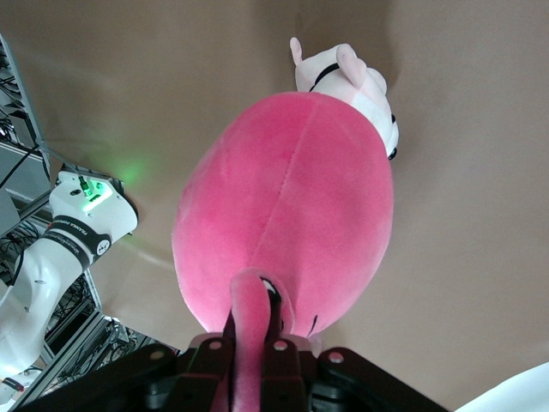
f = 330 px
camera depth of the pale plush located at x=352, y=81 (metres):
0.33
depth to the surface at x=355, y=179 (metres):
0.18
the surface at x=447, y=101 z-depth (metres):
0.44
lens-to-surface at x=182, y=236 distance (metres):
0.18
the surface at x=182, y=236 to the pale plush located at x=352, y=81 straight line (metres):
0.24
